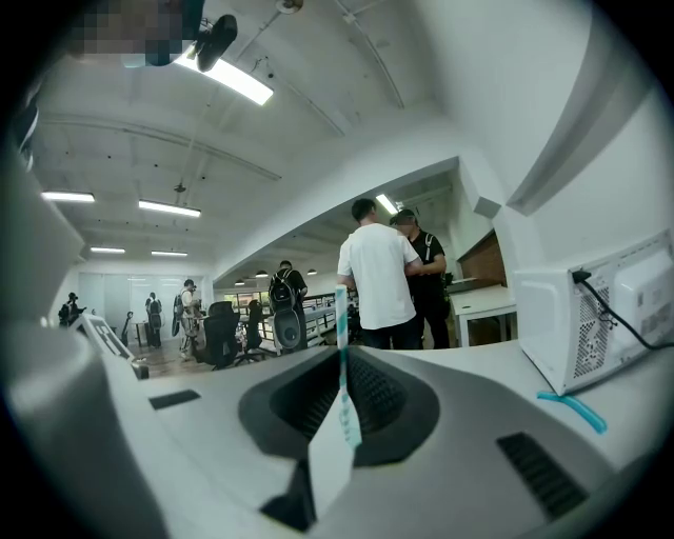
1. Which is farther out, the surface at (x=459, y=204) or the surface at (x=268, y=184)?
the surface at (x=268, y=184)
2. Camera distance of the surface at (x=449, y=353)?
about 0.47 m
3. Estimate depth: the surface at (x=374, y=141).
about 1.70 m
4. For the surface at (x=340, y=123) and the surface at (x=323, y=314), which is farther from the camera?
the surface at (x=323, y=314)
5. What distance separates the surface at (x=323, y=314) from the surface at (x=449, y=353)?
about 2.58 m
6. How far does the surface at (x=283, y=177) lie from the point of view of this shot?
about 2.76 m
